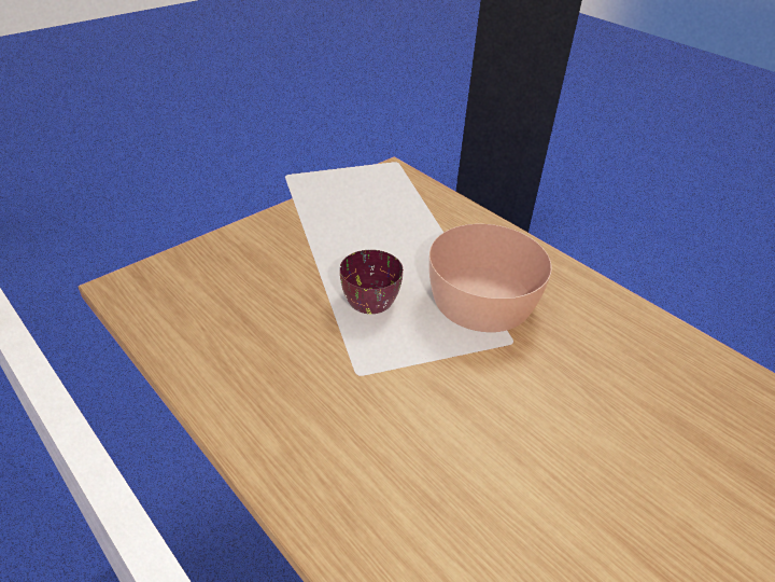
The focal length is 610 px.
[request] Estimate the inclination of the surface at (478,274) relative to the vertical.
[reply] 90°
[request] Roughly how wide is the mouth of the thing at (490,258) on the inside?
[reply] 20.2 centimetres
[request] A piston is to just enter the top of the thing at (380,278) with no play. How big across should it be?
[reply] 10.5 centimetres
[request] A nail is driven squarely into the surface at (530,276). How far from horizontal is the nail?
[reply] 14°
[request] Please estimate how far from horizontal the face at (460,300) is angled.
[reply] 85°
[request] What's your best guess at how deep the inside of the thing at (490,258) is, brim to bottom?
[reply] 8.7 centimetres
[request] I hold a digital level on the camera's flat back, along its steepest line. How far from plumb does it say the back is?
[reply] 41°
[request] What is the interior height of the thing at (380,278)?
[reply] 6.5 centimetres
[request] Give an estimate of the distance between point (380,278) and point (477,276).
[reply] 18.2 centimetres
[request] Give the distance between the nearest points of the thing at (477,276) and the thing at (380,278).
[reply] 4.4 centimetres
